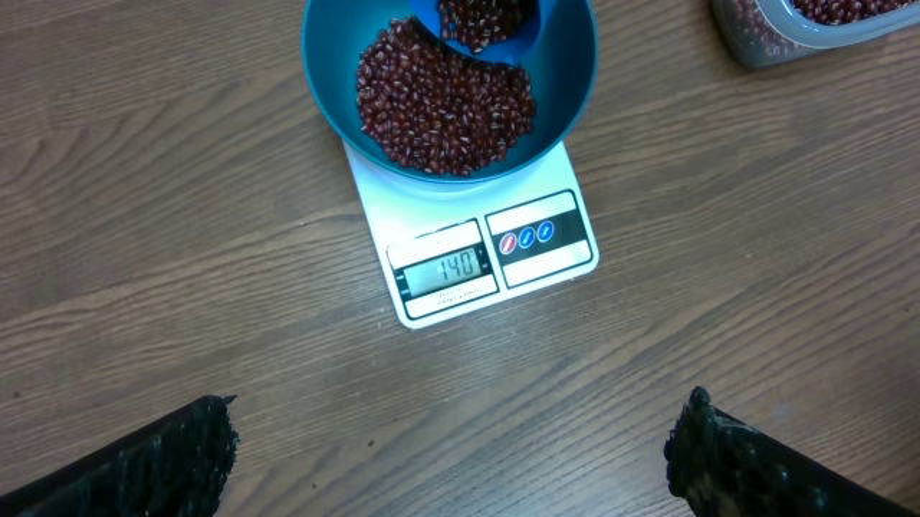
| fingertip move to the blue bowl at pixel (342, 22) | Left 7.4 cm; up 7.8 cm; forward 25.7 cm. |
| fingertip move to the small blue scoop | Right 3.1 cm; up 6.1 cm; forward 27.9 cm. |
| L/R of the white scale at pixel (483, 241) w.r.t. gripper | Right. |
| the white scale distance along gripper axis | 23.7 cm. |
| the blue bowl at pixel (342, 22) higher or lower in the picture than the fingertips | Higher. |
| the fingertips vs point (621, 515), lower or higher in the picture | Higher. |
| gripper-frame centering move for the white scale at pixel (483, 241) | Right 1.6 cm; down 6.4 cm. |
